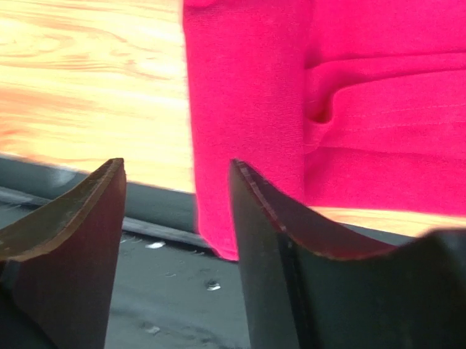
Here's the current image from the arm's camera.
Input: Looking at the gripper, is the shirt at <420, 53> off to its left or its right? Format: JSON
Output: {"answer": "right"}
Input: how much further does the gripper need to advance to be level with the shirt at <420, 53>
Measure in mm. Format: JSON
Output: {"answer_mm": 62}
